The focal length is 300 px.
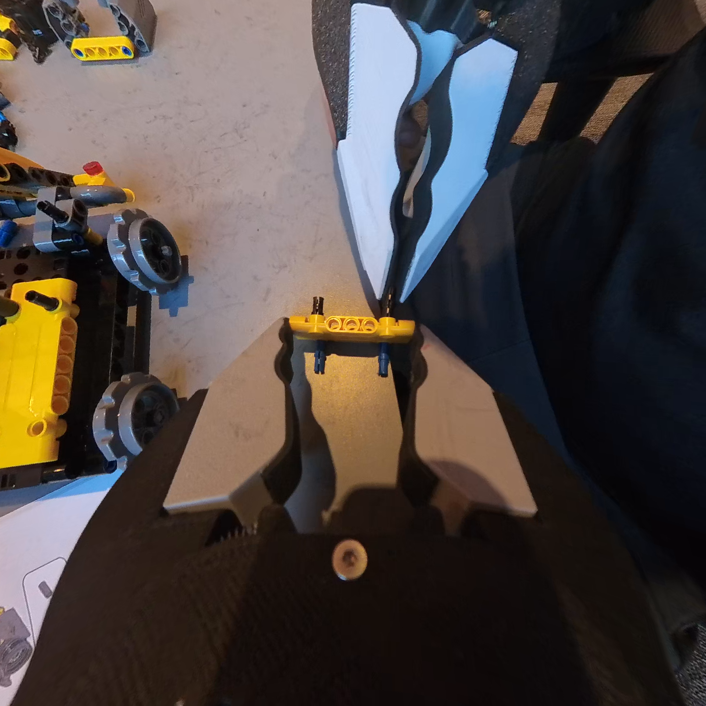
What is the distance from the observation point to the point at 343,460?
14.1 centimetres

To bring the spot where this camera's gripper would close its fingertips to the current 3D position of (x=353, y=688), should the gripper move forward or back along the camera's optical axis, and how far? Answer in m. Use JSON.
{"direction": "back", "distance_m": 0.114}

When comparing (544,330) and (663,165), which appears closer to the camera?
(663,165)

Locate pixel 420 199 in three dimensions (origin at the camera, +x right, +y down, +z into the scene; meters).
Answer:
(0.029, -0.067, 0.128)

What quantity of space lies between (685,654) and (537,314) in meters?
0.264

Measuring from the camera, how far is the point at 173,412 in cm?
13.9

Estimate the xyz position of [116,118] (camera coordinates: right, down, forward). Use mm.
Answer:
(-154, -153, 193)

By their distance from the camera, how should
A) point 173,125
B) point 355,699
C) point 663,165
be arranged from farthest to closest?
point 173,125 → point 663,165 → point 355,699

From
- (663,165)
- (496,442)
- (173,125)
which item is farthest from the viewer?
(173,125)

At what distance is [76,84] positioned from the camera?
200 millimetres

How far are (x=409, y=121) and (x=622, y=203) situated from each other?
0.427 feet

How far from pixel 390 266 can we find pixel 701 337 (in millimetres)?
149

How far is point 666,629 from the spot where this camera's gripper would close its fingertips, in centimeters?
29.7

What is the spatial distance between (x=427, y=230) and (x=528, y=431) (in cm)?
8.7

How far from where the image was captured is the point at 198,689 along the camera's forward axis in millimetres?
38

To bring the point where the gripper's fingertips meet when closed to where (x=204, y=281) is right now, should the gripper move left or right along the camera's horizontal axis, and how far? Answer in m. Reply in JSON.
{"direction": "left", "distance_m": 0.082}

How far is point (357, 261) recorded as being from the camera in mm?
167

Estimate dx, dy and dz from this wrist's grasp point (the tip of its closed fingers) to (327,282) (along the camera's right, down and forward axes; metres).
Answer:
(-0.014, -0.024, 0.012)

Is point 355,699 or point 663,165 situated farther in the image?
point 663,165

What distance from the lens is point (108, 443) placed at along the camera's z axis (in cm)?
10.7

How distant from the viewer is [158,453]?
7.2 cm

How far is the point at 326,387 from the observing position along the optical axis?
0.492ft

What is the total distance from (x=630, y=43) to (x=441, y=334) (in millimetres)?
292

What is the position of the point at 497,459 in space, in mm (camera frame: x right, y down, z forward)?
(35, 25, 71)

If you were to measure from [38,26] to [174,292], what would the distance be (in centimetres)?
22.6

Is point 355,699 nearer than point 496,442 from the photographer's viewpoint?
Yes

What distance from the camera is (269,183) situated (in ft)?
0.591
